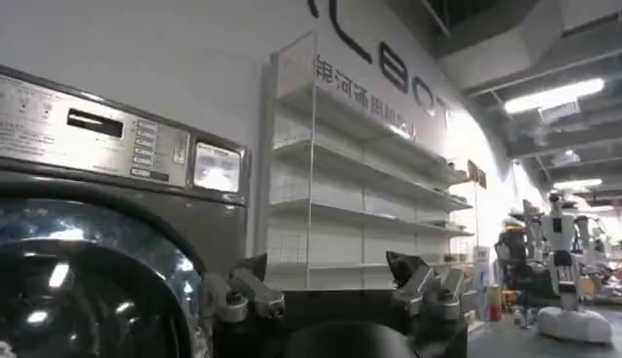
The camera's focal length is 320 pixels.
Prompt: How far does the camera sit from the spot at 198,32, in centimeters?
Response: 167.6 centimeters

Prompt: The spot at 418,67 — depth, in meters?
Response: 3.976 meters

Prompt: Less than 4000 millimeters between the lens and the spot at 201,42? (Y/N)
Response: Y

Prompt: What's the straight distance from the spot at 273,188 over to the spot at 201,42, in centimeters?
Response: 86.3 centimeters

